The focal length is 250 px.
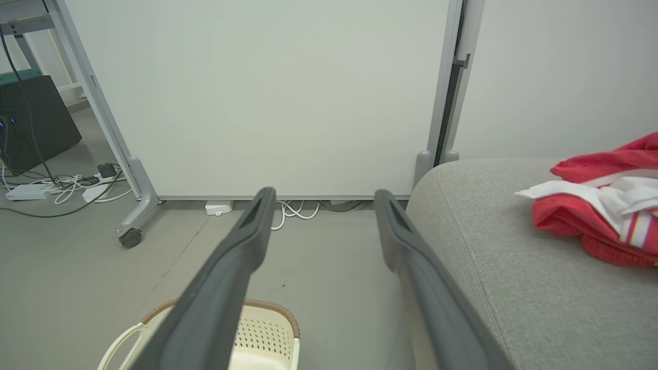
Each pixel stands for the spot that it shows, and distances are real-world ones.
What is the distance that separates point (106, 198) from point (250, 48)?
0.97 meters

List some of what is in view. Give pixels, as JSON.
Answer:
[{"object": "dark cabinet", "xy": [36, 123]}]

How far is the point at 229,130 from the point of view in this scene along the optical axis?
750 mm

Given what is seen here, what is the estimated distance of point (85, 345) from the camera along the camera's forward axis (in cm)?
53.9

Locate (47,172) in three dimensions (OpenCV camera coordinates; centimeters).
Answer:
(-150.9, -5.9, 128.2)

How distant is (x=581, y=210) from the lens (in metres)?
0.22

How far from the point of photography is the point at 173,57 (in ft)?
2.13

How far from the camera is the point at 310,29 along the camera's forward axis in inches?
23.29

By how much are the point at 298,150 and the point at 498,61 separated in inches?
22.37

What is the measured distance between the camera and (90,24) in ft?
2.02

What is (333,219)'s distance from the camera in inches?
34.05

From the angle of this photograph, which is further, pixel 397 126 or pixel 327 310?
pixel 397 126

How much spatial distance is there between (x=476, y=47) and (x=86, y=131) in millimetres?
2573

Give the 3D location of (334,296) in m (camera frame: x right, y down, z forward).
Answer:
(0.020, 0.281, 0.618)

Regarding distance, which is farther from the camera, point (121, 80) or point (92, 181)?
point (92, 181)

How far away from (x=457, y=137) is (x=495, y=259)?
522mm

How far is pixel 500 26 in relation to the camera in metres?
0.55

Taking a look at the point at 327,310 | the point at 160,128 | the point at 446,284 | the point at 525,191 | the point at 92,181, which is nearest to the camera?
the point at 446,284
